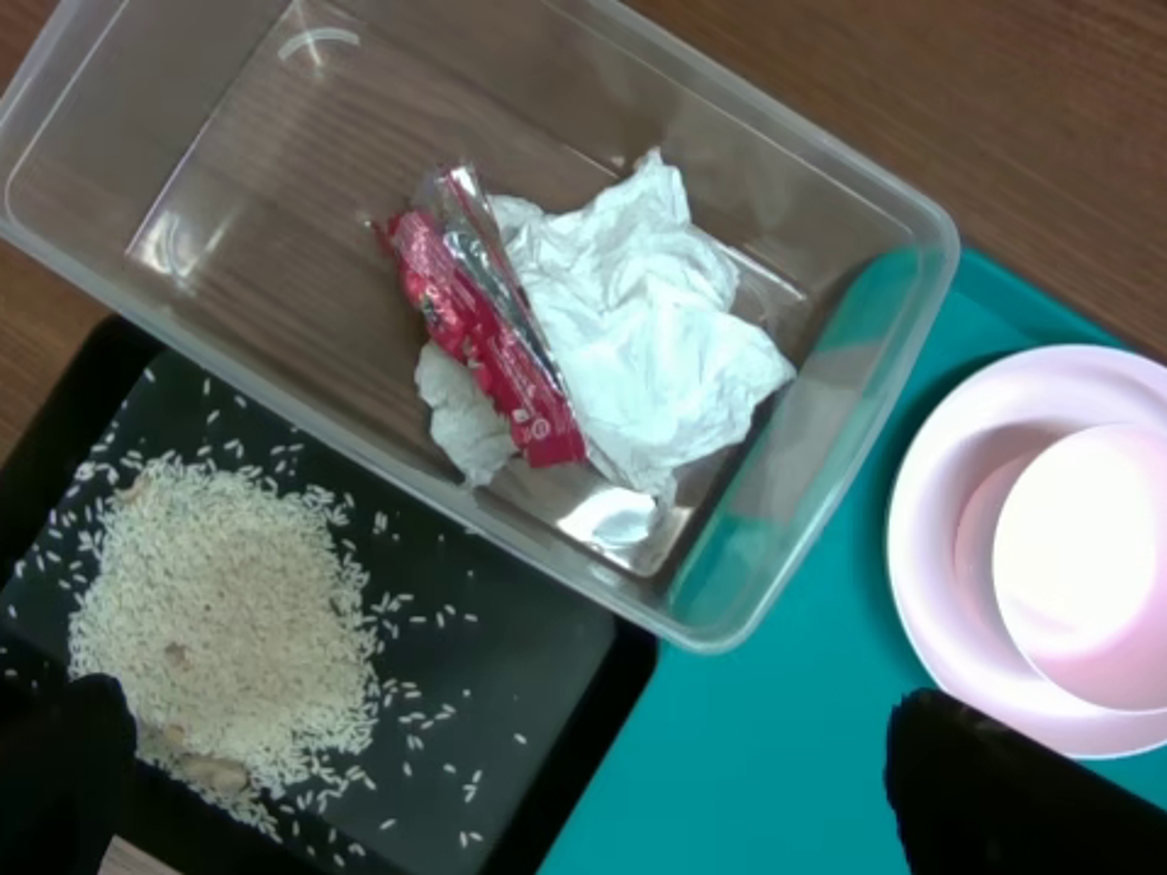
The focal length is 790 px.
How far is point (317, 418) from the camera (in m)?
0.284
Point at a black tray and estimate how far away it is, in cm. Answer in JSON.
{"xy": [551, 661], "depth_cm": 36.2}
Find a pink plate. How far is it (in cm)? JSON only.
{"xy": [1056, 391], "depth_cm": 37.2}
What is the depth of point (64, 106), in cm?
28.5
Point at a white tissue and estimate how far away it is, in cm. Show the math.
Location: (671, 366)
Endpoints: (602, 192), (708, 455)
Apparent size = sqrt((708 - 602)^2 + (455 - 192)^2) = 284 px
True size ≈ 12.4 cm
Distance = focal length * true size / apparent size = 790 * 12.4 / 284 = 34.5 cm
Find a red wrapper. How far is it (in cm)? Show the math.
Location: (444, 235)
Endpoints: (421, 188), (537, 467)
Apparent size = sqrt((537 - 421)^2 + (467 - 188)^2) = 302 px
True size ≈ 12.4 cm
Distance = focal length * true size / apparent size = 790 * 12.4 / 302 = 32.4 cm
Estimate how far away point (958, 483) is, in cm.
36.9
